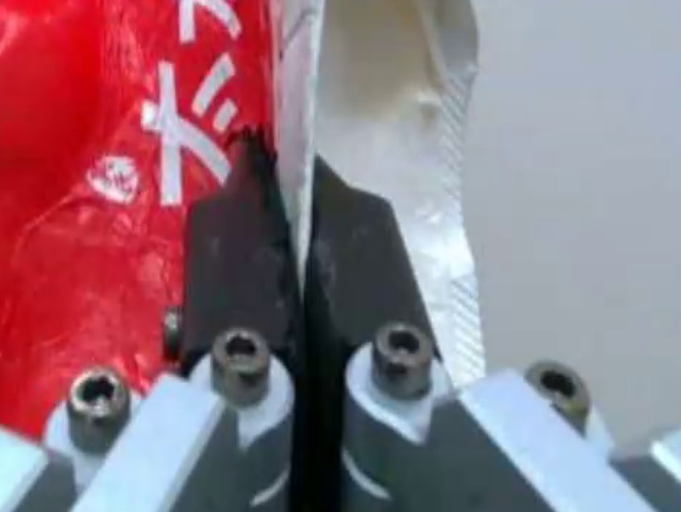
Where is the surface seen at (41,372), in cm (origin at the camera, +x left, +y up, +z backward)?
(5.9, -1.7, -13.3)

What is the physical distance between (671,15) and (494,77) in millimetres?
127

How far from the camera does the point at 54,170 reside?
0.141 metres

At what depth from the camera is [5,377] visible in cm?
13.1

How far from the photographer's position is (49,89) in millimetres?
141

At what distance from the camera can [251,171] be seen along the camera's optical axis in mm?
128

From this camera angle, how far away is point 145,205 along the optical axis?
145 mm

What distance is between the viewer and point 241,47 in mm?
152

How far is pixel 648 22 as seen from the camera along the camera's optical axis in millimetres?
523

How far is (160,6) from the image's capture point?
15.1cm

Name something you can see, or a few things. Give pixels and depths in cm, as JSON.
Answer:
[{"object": "red-and-white packet", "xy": [107, 95], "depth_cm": 14.6}]

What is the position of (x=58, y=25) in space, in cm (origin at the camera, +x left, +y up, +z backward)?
(6.1, 3.7, -14.3)
